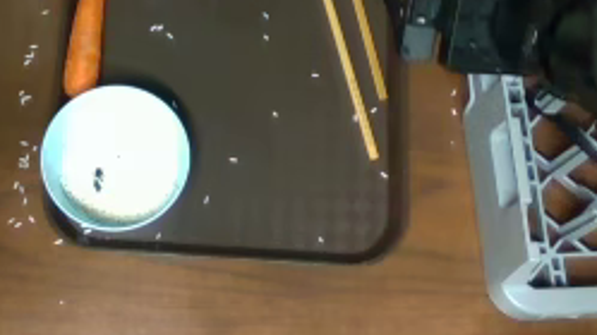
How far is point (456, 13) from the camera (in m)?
0.60
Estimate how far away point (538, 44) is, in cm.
56.4
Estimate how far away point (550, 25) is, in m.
0.56
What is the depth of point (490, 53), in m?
0.61
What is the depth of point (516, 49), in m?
0.59
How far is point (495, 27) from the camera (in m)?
0.60
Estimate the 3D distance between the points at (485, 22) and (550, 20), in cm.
4.8
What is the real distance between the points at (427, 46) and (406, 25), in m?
0.02
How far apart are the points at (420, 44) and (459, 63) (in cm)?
2.9
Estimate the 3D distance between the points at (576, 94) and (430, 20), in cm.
10.2
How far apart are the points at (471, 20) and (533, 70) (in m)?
0.05
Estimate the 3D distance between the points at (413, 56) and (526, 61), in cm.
7.0
